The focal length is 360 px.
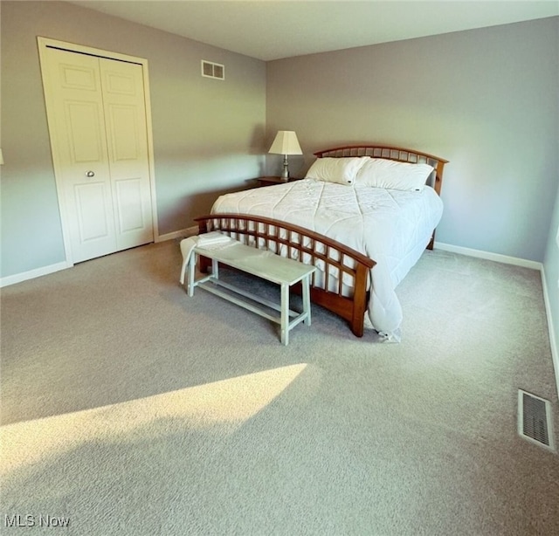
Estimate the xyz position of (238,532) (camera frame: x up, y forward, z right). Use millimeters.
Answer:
(-951, 1311, -149)

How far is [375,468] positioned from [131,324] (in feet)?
6.25

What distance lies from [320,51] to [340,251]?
3.49 metres

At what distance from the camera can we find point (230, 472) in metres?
1.54

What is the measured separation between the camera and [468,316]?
2848 millimetres

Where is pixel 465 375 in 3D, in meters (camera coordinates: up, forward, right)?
(-0.64, 2.16, 1.10)

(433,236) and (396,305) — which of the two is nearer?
(396,305)

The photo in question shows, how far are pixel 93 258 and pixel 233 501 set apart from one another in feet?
10.7

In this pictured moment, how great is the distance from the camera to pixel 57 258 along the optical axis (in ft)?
11.8

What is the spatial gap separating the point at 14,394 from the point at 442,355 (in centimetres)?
251

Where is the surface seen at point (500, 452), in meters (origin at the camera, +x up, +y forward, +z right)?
(-0.83, 1.64, 0.99)

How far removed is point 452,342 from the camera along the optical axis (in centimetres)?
250

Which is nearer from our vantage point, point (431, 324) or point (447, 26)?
point (431, 324)

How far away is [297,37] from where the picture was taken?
13.4ft

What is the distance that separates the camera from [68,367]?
7.14ft

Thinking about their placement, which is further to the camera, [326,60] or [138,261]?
[326,60]

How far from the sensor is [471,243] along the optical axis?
4.18m

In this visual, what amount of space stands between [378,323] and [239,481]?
1353mm

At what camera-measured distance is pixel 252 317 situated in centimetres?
279

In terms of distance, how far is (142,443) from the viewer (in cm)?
167

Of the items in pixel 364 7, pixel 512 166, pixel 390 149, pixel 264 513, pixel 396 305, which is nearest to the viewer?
pixel 264 513

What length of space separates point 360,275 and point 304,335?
578 mm

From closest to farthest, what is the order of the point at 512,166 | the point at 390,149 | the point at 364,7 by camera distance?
the point at 364,7
the point at 512,166
the point at 390,149
